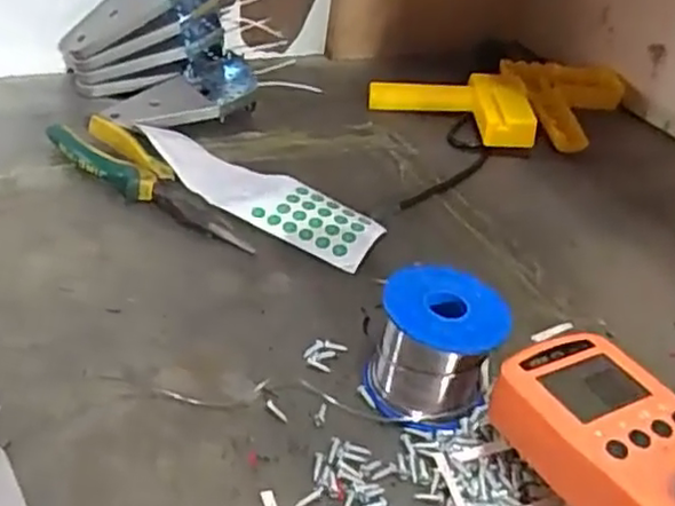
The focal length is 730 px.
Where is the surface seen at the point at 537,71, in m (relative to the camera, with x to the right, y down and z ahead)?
(0.200, -0.185, 0.755)

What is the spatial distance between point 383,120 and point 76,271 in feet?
1.138

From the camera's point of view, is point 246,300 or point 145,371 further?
point 246,300

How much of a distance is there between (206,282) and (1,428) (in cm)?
15.2

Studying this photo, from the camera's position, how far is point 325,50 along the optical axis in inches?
30.54

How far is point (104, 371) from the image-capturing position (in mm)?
384

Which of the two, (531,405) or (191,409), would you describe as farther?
(191,409)

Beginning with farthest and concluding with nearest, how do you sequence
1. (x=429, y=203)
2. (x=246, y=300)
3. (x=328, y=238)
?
(x=429, y=203) > (x=328, y=238) > (x=246, y=300)

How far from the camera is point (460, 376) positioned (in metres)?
0.382

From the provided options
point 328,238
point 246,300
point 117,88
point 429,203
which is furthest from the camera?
point 117,88

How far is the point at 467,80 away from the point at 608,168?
149mm

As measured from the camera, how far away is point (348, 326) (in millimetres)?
443

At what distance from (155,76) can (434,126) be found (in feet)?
0.847

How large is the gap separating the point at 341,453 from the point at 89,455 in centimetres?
12.1

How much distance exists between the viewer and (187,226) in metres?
0.492

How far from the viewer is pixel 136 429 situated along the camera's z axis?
14.15 inches

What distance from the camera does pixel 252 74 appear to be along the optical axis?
2.132 feet

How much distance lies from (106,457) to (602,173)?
0.471m

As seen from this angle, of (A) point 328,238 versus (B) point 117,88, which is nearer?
(A) point 328,238

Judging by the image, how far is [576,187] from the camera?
2.016ft

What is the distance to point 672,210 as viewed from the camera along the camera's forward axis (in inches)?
24.08

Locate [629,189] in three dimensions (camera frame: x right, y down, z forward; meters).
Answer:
(0.238, -0.054, 0.628)

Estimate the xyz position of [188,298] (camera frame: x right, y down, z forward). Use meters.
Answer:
(-0.092, 0.027, 0.444)
